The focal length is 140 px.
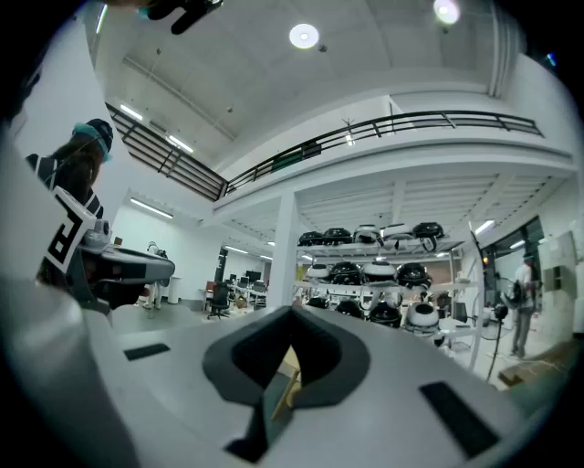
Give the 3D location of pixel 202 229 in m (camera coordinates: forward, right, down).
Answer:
(4.058, -3.006, -0.204)

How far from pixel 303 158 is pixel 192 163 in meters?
2.885

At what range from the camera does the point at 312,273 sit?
1.525m

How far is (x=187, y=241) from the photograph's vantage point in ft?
12.016

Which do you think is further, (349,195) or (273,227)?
(273,227)

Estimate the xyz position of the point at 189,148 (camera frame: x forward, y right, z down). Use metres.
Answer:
(4.210, -4.183, -3.518)

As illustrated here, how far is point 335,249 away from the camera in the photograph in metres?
1.451

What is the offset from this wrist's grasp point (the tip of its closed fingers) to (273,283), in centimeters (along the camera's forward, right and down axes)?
(149.7, -23.6, 52.3)

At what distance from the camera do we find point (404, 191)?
1708mm

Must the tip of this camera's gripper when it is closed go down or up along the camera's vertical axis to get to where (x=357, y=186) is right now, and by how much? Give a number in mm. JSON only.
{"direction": "up", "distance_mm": 687}

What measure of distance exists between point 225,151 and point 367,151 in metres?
5.493

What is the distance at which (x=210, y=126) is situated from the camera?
3.738m

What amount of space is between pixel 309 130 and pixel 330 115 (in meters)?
0.682

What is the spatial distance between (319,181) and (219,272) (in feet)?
18.984

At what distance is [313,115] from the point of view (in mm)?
2774

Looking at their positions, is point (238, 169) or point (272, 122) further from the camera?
point (238, 169)

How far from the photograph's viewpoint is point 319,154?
2302 millimetres

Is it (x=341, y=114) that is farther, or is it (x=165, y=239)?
(x=165, y=239)

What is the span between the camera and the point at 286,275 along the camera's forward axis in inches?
62.45

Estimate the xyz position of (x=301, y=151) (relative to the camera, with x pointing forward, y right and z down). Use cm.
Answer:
(240.7, 15.7, -163.1)

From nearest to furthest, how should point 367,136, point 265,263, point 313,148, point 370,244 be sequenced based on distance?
point 370,244 → point 367,136 → point 313,148 → point 265,263

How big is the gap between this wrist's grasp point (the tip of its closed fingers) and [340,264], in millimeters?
1443

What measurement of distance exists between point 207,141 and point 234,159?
1.669 m

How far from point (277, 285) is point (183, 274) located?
3.716 metres

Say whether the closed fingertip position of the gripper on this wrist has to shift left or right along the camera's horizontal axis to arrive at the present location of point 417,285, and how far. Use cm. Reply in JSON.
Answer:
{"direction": "right", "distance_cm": 106.5}

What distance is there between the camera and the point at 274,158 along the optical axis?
280.6 centimetres

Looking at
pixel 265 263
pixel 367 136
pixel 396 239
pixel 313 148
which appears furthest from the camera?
pixel 265 263
